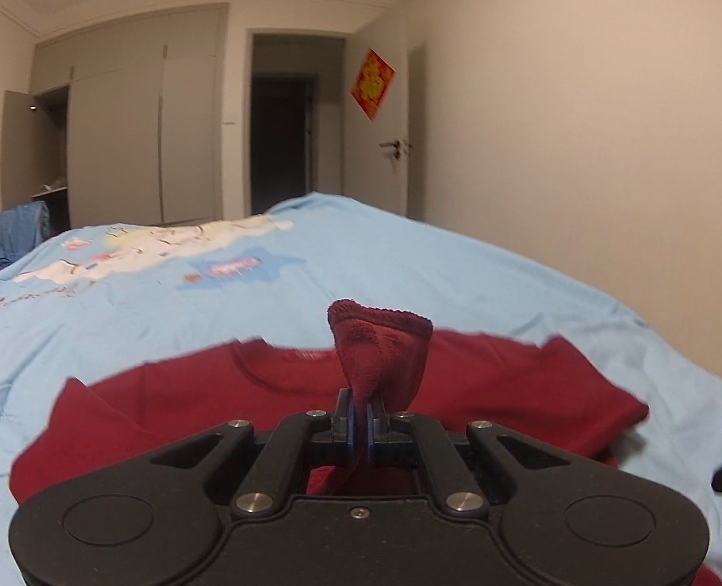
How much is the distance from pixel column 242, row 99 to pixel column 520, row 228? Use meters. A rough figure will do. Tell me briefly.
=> Pixel column 242, row 99 and pixel column 520, row 228 are 2.18m apart.
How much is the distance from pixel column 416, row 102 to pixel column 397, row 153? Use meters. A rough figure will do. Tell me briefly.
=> Pixel column 416, row 102 and pixel column 397, row 153 are 0.68m apart.
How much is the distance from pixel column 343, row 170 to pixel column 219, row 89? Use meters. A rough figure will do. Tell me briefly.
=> Pixel column 343, row 170 and pixel column 219, row 89 are 1.24m apart.
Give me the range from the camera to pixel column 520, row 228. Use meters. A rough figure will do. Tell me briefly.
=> Pixel column 520, row 228 has a depth from the camera of 1.76m.
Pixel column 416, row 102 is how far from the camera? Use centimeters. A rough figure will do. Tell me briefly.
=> The camera sees pixel column 416, row 102 at a depth of 246cm.
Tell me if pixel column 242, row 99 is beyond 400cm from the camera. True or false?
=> false
